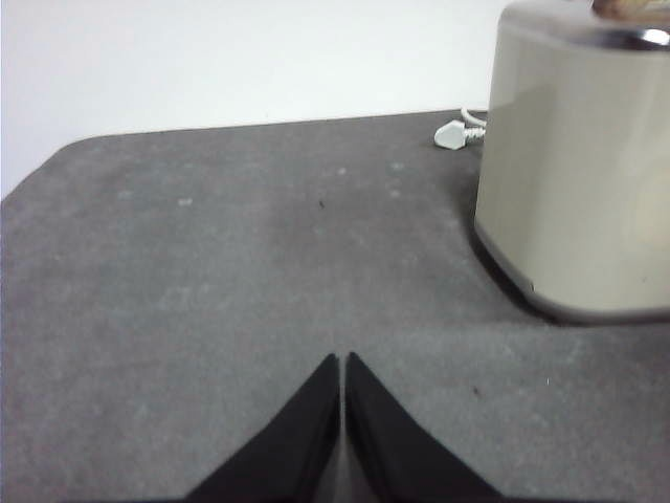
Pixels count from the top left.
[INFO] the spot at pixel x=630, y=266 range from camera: 272 mm
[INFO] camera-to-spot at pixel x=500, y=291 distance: 347 mm
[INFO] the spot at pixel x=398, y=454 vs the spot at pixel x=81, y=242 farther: The spot at pixel x=81, y=242
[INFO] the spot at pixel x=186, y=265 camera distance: 396 mm
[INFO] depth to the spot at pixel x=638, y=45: 214 mm
